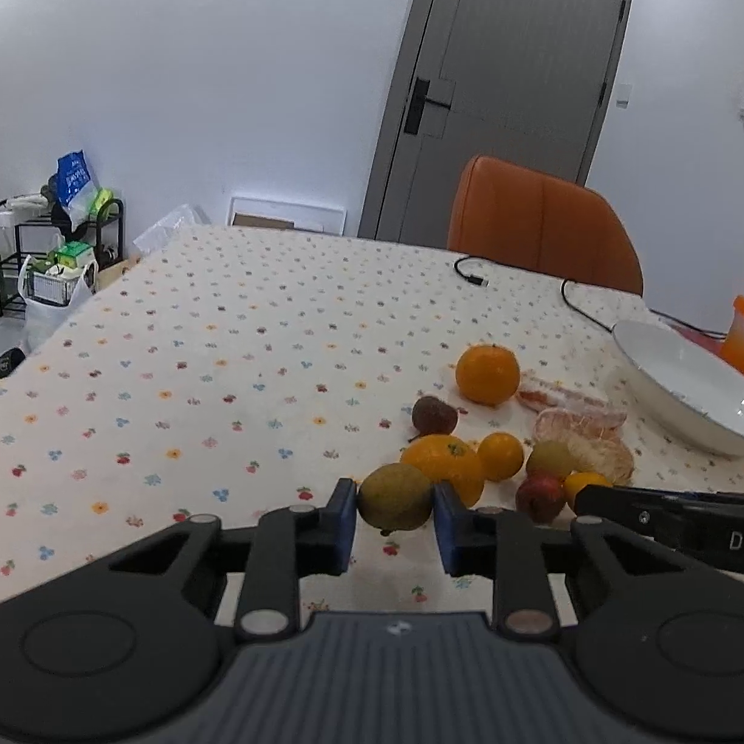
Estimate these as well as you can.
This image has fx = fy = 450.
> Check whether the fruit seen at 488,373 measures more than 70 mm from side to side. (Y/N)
N
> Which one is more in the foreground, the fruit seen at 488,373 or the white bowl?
The fruit is closer.
